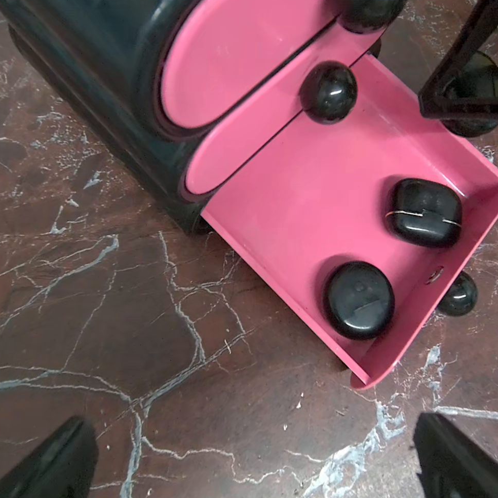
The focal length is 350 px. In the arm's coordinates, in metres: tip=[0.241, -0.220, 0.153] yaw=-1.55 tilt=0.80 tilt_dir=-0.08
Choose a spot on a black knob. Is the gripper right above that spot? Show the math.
Black knob: pixel (328, 90)
Going straight down, the gripper lands at: (233, 387)
Gap right in the image: about 0.042 m
Gap up in the image: about 0.140 m
Image right, in the arm's axes = (cos(yaw), sin(yaw)) = (cos(-1.55), sin(-1.55)) = (0.021, -1.000)
Image up, in the arm's axes = (-sin(yaw), cos(yaw)) = (1.000, 0.021)
Move = gap right * image right + gap up * image up = 0.042 * (0.021, -1.000) + 0.140 * (1.000, 0.021) = (0.141, -0.039) m
Goal = tip + move = (0.241, -0.220) + (0.141, -0.039) = (0.382, -0.259) m
Distance to move = sqrt(0.141^2 + (-0.039)^2) = 0.146 m
Lined up (within 0.02 m)? 0.146 >= 0.02, so no
